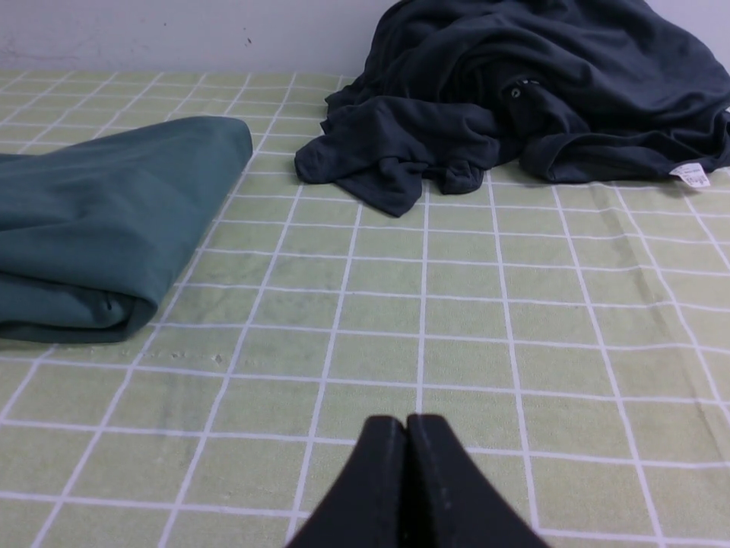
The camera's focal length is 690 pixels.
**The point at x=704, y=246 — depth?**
About 17.8 in.

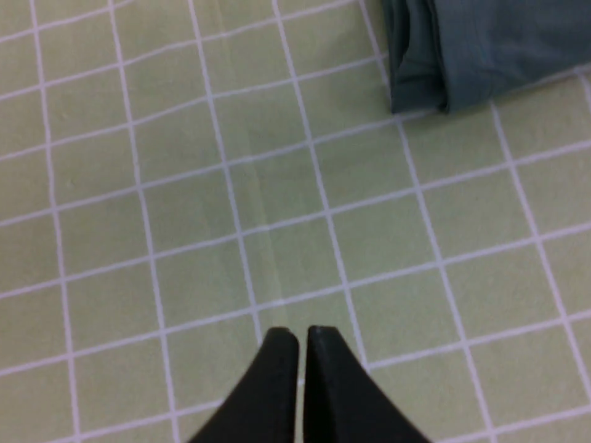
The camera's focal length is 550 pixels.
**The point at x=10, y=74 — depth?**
About 13.1 in.

